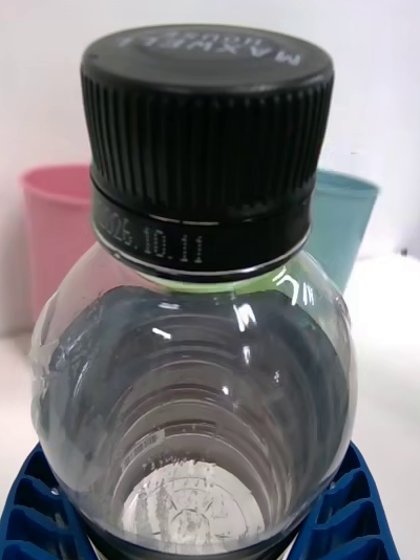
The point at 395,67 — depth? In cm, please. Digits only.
74.2

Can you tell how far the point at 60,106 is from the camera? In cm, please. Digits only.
45.5

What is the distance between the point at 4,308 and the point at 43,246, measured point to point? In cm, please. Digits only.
18.9

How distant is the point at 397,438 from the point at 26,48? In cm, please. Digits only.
57.4

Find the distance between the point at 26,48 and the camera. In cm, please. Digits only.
41.6

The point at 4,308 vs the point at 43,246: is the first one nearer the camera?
No

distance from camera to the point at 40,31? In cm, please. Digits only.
41.7

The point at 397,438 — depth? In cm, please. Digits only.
46.0

